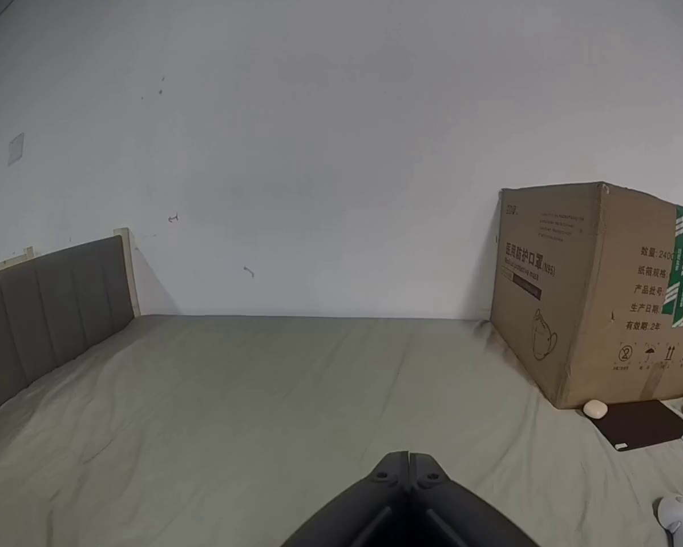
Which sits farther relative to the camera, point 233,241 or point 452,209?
point 233,241

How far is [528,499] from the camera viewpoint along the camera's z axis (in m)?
0.34

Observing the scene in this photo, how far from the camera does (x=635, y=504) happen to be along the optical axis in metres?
0.26

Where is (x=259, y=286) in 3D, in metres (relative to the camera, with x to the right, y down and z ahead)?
(-0.322, 0.044, 1.255)

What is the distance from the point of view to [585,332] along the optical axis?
51.9cm

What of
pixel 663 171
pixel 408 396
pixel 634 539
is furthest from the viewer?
pixel 663 171

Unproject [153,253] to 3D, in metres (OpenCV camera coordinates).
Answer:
(-0.825, -0.111, 1.293)

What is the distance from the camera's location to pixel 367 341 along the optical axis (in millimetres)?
980

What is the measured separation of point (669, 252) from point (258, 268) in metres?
1.28

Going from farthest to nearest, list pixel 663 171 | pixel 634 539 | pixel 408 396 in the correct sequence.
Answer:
pixel 663 171 > pixel 408 396 > pixel 634 539

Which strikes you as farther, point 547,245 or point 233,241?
point 233,241

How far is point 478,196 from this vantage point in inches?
42.36

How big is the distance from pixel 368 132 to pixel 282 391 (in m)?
0.88

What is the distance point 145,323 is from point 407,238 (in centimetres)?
109.5

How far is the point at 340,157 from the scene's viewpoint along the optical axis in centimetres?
112.0

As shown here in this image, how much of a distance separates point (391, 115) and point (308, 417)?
98.8 centimetres

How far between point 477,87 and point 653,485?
126.2cm

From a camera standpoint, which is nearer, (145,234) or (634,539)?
(634,539)

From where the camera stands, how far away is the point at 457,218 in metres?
1.10

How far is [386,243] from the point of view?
1.16 m

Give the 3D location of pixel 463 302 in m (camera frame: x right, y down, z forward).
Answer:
(0.459, 0.104, 1.162)

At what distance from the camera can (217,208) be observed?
47.85 inches

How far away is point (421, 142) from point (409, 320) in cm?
64.3
